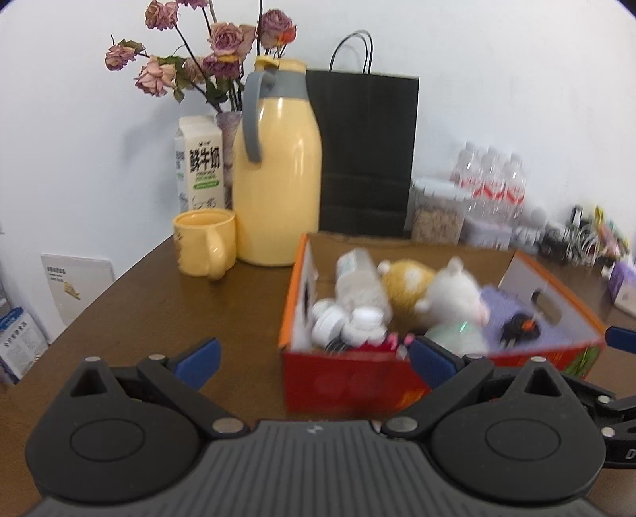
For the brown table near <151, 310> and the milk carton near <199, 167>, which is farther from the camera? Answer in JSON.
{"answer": "milk carton"}

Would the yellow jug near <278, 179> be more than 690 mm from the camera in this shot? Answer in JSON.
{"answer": false}

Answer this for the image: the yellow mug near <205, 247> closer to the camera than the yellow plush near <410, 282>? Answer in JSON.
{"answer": false}

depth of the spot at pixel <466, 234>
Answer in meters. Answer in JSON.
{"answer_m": 0.561}

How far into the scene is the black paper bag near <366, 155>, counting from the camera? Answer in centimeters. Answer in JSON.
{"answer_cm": 51.2}

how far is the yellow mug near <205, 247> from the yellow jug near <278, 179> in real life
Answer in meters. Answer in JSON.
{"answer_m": 0.137}

